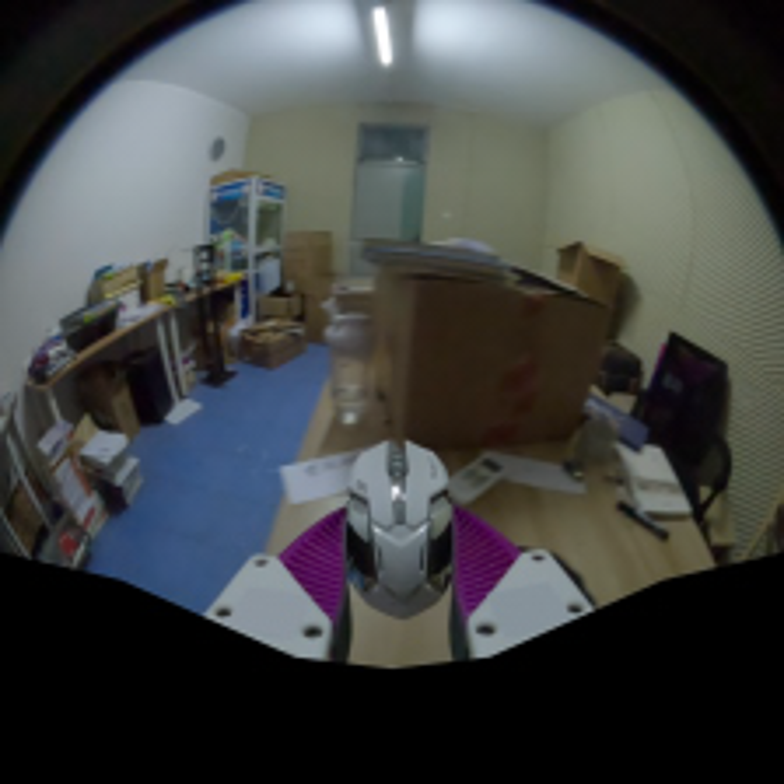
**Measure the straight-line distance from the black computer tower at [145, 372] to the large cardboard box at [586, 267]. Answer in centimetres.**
309.1 centimetres

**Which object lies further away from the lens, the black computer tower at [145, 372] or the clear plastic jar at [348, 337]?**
the black computer tower

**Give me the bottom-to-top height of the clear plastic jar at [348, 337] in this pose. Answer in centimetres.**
20.4 centimetres

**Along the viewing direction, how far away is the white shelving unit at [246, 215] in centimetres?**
260.5 centimetres

